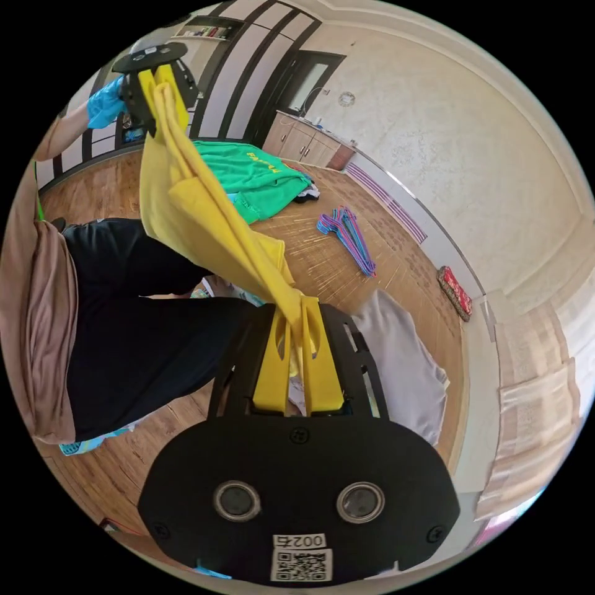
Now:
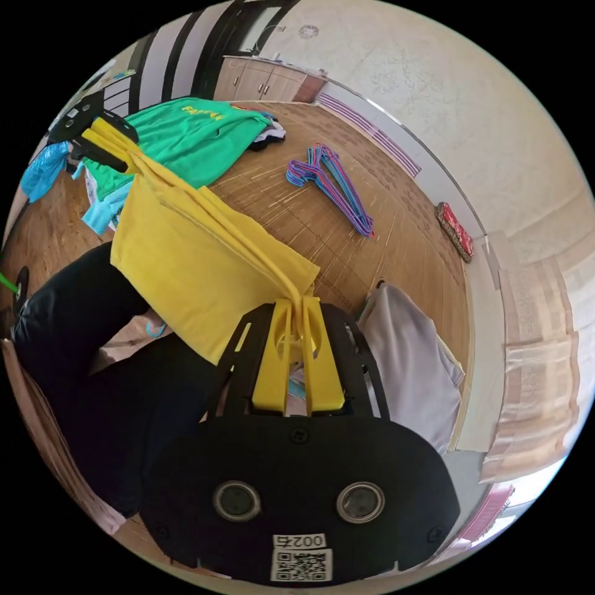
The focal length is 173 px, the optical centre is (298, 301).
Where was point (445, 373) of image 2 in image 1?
[428, 366]
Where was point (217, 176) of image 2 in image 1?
[273, 214]
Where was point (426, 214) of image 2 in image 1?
[427, 274]
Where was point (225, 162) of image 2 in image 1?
[278, 204]
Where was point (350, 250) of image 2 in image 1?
[356, 283]
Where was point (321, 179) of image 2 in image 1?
[341, 231]
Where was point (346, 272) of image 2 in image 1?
[351, 296]
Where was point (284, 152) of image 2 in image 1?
[317, 208]
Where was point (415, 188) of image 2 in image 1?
[420, 253]
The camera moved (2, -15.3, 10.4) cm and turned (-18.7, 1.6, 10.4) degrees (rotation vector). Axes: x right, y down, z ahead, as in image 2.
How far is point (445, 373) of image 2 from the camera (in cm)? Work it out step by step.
In image 1: (428, 366)
Lens distortion: too large to triangulate
Estimated depth ≈ 23.5 cm
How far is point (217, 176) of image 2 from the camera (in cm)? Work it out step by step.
In image 1: (273, 214)
Lens distortion: too large to triangulate
Estimated depth ≈ 33.6 cm
